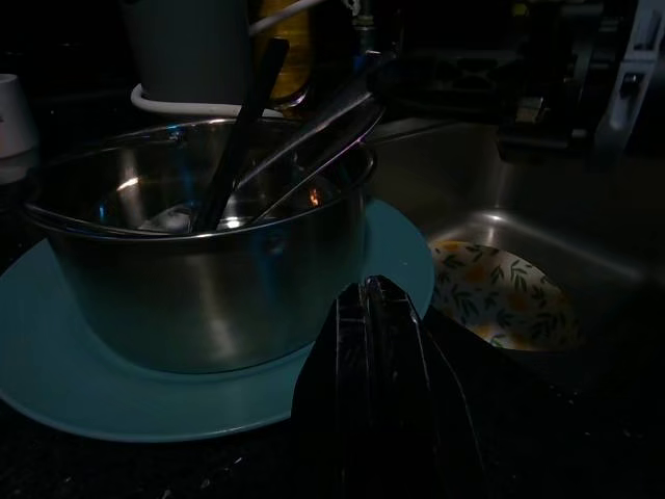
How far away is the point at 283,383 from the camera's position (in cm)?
16.8

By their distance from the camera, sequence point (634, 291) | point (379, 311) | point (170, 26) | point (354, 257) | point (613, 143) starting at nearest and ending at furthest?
1. point (379, 311)
2. point (613, 143)
3. point (354, 257)
4. point (170, 26)
5. point (634, 291)

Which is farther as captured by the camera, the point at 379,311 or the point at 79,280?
the point at 79,280

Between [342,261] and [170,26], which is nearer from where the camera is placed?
[342,261]

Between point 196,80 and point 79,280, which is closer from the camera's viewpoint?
point 79,280

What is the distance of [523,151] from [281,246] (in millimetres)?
97

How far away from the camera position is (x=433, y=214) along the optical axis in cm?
60.4

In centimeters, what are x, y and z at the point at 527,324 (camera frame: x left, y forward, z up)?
(-18.9, 41.7, -7.8)

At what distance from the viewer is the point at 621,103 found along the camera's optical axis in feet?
0.443

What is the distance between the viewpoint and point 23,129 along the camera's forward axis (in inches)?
15.70

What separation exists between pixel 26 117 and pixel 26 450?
0.374 m

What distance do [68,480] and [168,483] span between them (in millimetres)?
34

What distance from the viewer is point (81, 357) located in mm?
178

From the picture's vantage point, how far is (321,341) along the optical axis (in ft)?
0.272

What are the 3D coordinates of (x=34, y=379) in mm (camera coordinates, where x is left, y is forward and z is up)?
(119, 164, -52)

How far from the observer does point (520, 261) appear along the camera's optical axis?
435 mm

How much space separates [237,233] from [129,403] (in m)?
0.078

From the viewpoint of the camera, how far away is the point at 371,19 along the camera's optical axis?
533 millimetres

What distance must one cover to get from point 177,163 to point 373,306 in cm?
18.4

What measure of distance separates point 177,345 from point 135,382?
0.022 meters

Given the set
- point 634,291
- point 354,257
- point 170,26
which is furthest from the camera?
point 634,291

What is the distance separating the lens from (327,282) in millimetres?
185

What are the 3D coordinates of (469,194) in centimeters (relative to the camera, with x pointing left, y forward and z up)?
(-19.7, 62.8, 7.7)
